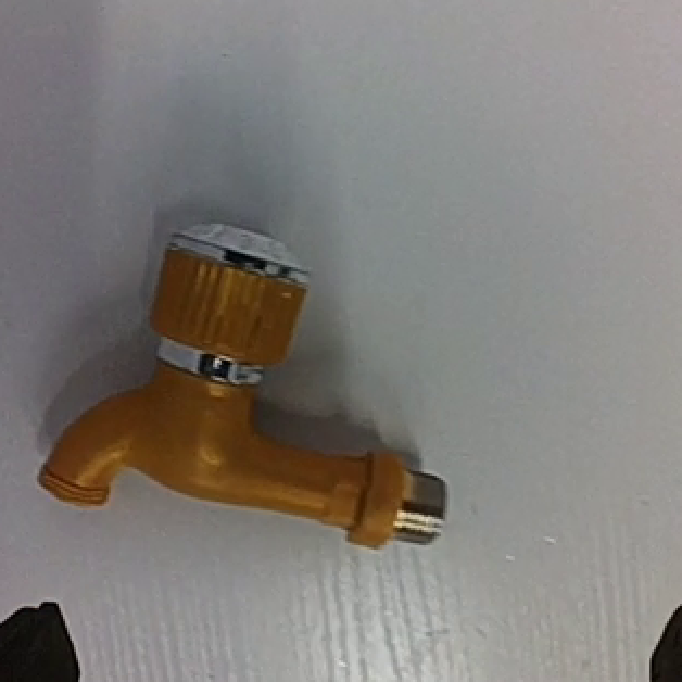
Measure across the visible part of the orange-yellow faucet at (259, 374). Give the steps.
True size ~ 7.1 cm
Edge pixels: (240, 507), (279, 242)
Size in the image = sqrt((279 - 240)**2 + (507 - 242)**2) = 268 px
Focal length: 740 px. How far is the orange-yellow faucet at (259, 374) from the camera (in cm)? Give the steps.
Distance from the camera = focal length * true size / size in the image = 740 * 7.1 / 268 = 19.6 cm
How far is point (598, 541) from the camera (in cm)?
22.6
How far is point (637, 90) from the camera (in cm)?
25.3
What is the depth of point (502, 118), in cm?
23.9
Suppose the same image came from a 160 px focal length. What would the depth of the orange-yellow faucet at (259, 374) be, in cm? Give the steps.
Distance from the camera = focal length * true size / size in the image = 160 * 7.1 / 268 = 4.2 cm
